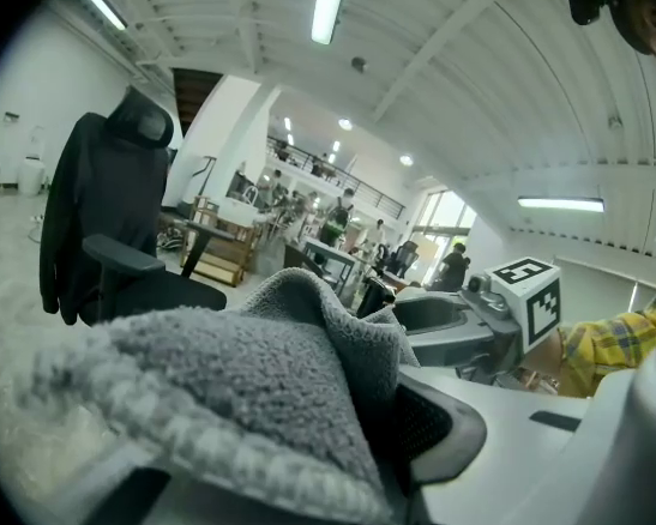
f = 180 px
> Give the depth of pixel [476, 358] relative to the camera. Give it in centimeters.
The camera is separated from pixel [476, 358] by 12.3 cm.
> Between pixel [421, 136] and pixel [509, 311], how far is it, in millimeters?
Straight-line distance, pixel [509, 311] to pixel [421, 136]: 3143 mm.
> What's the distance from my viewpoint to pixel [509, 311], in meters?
The range from the camera to pixel [509, 311] is 0.120 m.
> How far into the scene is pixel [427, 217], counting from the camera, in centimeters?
In camera coordinates, pixel [427, 217] has a depth of 556.4 cm.
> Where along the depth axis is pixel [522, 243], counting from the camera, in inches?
Along the camera's viewing axis, pixel [522, 243] is 105.6 in out.
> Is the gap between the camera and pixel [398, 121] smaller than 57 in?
no
